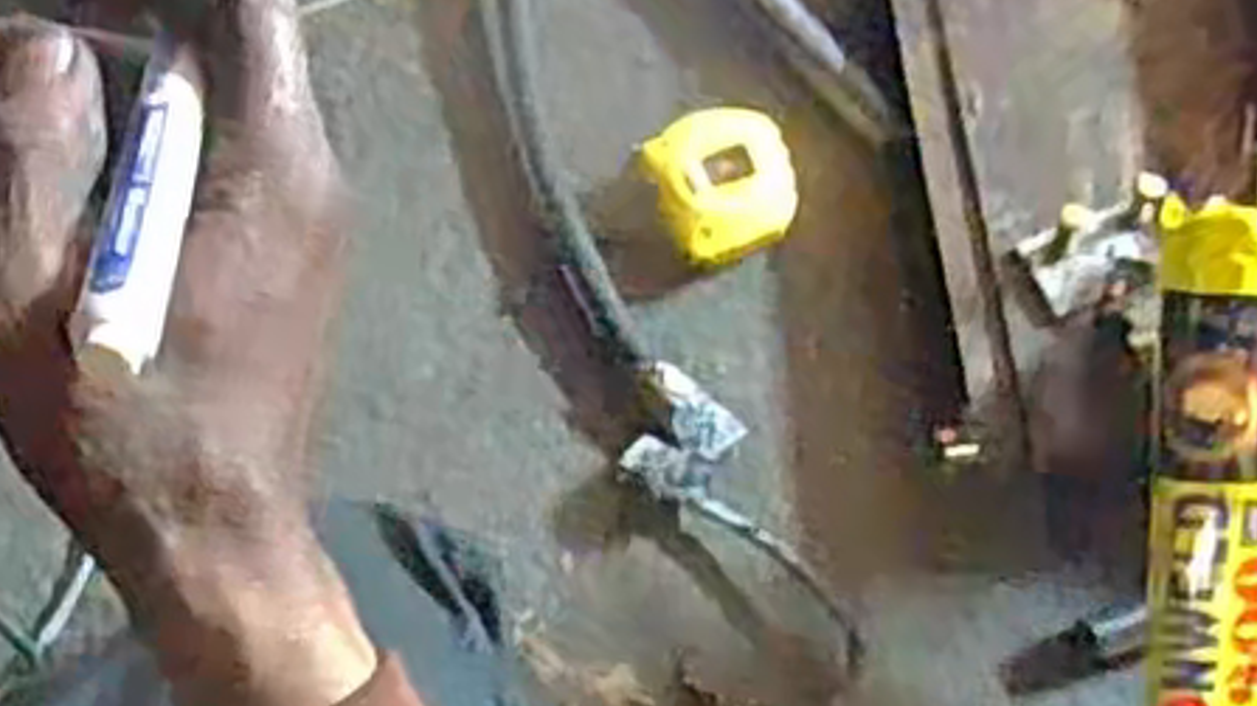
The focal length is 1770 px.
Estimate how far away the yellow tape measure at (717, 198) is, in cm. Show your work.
Endpoints: (694, 110), (752, 256)
Actual size ≈ 7.8 cm
Size in the image = √((752 − 694)² + (256 − 110)²) = 157 px
Distance from the camera = focal length × actual size / size in the image = 1770 × 7.8 / 157 = 87.9 cm
